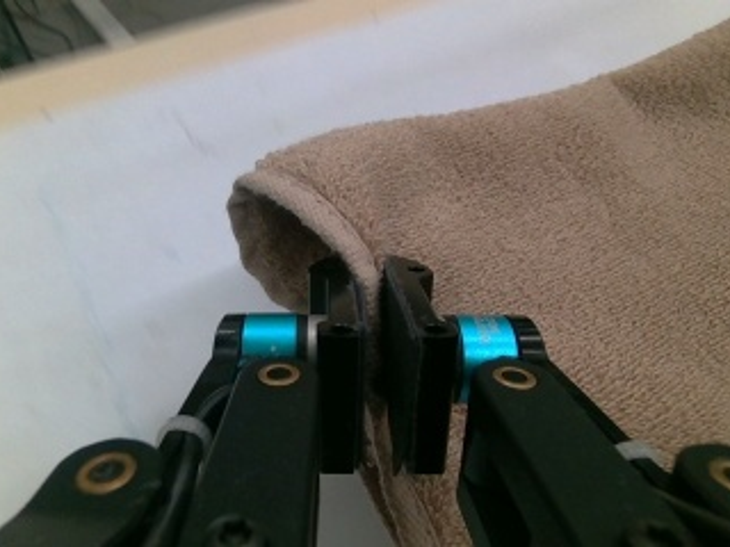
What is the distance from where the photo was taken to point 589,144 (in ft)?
0.64

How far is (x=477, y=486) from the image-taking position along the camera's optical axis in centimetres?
7.5

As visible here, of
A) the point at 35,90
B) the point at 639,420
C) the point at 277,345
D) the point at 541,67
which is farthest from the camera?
the point at 541,67

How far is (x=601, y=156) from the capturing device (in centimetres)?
19.3

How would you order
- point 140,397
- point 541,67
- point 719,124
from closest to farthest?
1. point 140,397
2. point 719,124
3. point 541,67

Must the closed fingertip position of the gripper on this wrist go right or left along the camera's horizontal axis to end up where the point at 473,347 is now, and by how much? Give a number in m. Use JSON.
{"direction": "right", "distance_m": 0.019}

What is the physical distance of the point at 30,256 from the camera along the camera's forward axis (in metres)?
0.19

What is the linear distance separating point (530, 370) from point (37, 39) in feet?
5.52

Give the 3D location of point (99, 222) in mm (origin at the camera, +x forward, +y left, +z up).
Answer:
(200, 113, 22)

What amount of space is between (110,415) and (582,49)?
31.6 cm

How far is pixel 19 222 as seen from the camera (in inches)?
7.74

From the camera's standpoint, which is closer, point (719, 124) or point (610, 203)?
point (610, 203)

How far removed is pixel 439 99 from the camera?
26.6 centimetres

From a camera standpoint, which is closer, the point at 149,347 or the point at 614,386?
the point at 614,386

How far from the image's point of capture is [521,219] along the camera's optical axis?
177 mm

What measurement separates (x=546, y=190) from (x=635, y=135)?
48mm

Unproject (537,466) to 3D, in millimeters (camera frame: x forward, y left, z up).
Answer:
(57, -19, -22)

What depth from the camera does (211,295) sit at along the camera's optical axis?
0.18m

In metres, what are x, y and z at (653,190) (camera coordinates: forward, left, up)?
(0.192, -0.105, 0.031)

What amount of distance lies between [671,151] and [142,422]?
0.22 m

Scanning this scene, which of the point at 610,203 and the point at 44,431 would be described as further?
the point at 610,203

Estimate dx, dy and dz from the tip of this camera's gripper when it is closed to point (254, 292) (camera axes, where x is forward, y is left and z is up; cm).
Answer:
(7.3, 4.1, 0.0)

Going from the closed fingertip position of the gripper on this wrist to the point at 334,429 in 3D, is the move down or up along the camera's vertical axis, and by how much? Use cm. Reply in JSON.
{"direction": "down", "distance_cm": 1.8}

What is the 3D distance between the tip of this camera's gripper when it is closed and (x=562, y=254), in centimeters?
9.1

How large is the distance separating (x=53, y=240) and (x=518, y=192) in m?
0.18

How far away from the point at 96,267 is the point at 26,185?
0.06 metres

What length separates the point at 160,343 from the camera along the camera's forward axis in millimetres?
171
